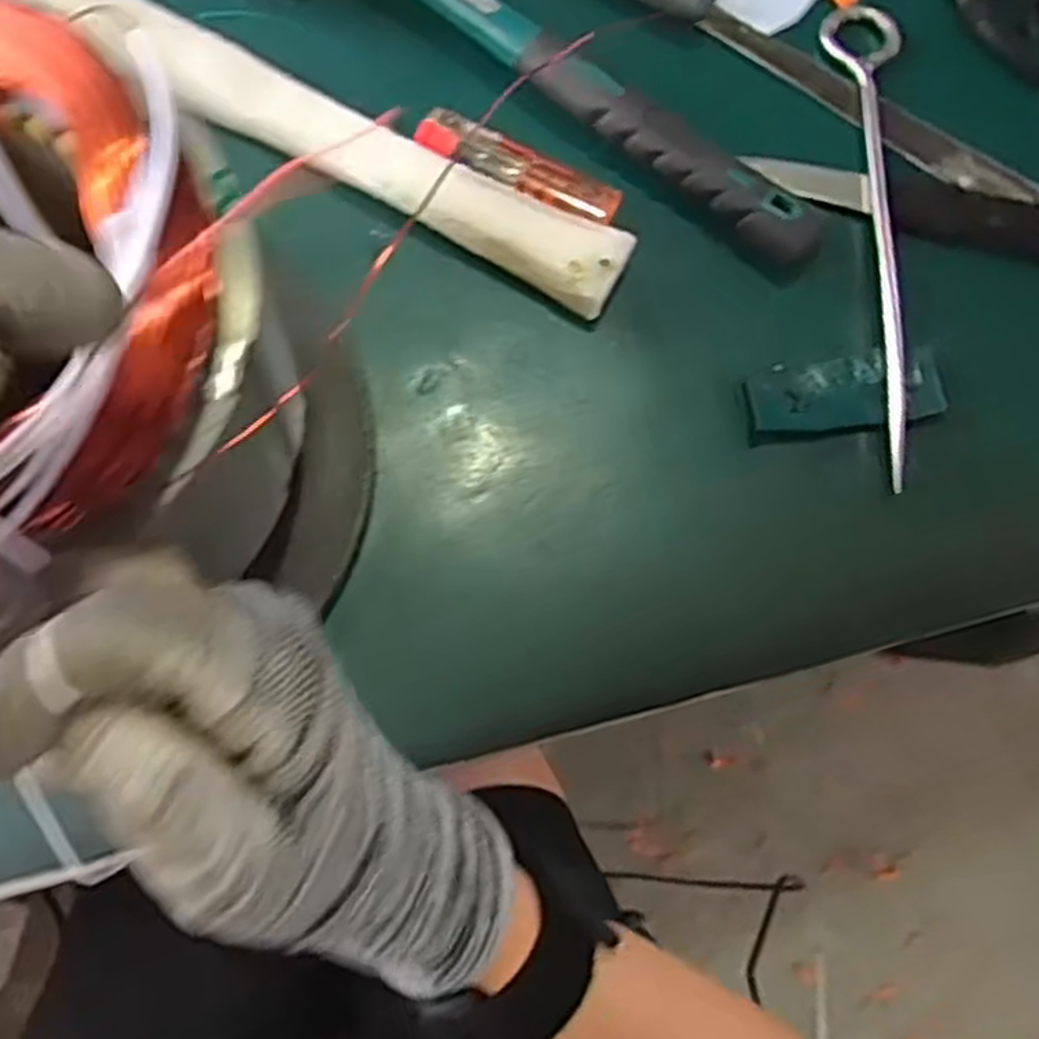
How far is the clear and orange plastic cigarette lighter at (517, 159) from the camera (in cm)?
40.4
